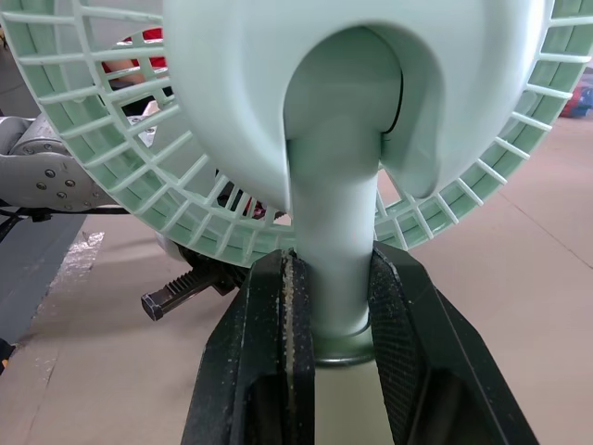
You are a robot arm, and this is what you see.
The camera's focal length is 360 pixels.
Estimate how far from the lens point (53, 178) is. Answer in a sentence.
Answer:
The estimated depth of point (53, 178) from the camera is 222 mm.
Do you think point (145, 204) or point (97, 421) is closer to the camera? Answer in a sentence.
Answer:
Between point (145, 204) and point (97, 421), the one more in the foreground is point (145, 204).
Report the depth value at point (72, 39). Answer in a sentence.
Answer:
From the lens, point (72, 39) is about 85 mm away.
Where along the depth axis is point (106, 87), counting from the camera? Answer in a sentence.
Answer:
From the lens, point (106, 87) is about 89 mm away.
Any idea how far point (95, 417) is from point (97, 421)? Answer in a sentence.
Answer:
The estimated distance from point (97, 421) to point (95, 417) is 3 mm.
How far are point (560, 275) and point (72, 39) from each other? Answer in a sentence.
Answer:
A string stretched from point (560, 275) to point (72, 39) would measure 294 mm.
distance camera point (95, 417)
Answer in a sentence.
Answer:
The range from the camera to point (95, 417) is 181 mm.
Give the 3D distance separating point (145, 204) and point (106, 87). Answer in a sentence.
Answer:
Point (145, 204) and point (106, 87) are 31 mm apart.
